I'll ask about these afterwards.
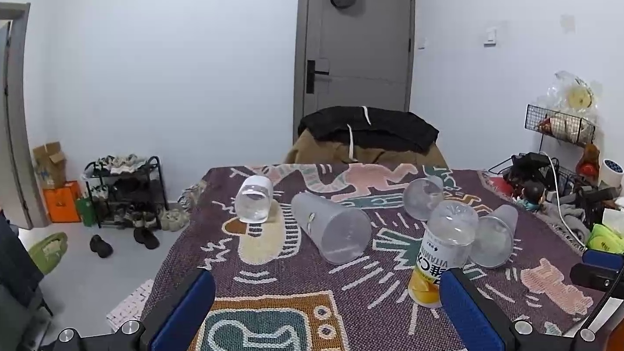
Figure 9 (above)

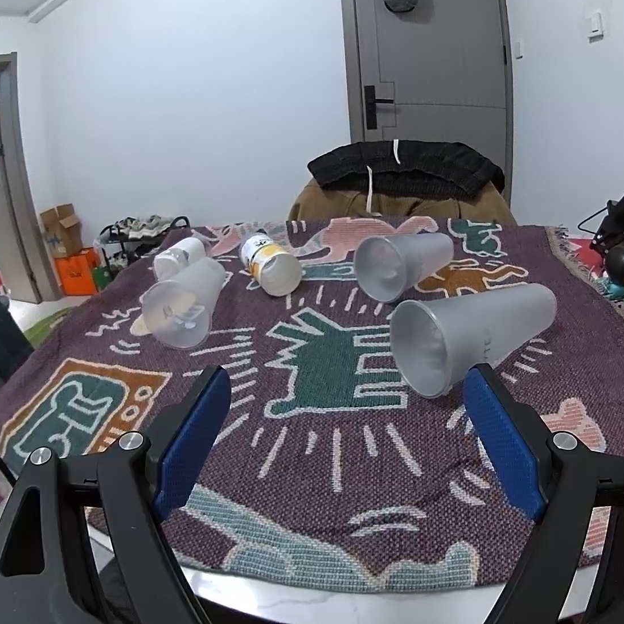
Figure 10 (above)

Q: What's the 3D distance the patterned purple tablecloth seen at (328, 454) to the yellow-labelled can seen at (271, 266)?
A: 0.272 m
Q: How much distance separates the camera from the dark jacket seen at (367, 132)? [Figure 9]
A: 0.906 m
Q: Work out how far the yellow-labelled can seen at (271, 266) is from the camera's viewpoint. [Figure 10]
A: 0.456 m
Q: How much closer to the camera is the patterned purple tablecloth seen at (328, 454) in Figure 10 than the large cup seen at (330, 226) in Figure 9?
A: 0.107 m
